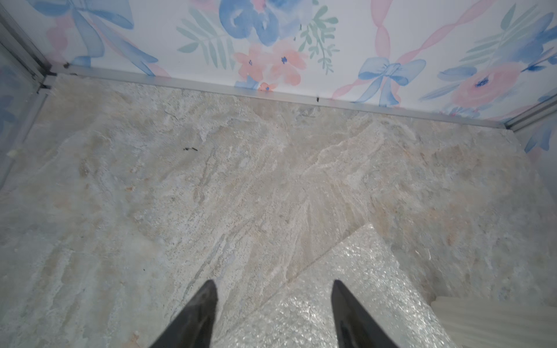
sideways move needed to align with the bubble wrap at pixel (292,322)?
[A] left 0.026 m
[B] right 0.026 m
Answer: B
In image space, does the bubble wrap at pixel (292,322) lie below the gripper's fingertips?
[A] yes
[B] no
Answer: A
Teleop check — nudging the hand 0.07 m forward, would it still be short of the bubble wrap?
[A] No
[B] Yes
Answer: B
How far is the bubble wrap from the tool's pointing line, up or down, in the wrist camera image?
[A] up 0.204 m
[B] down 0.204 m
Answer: B
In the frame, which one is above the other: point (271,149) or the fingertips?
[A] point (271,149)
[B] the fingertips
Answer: A
